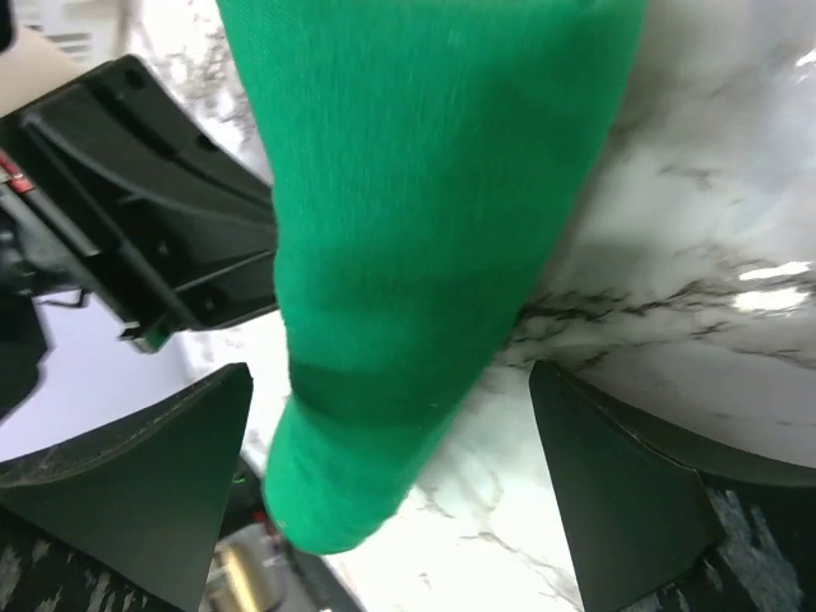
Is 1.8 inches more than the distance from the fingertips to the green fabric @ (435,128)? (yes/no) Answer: no
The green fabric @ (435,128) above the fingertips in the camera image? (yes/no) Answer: yes
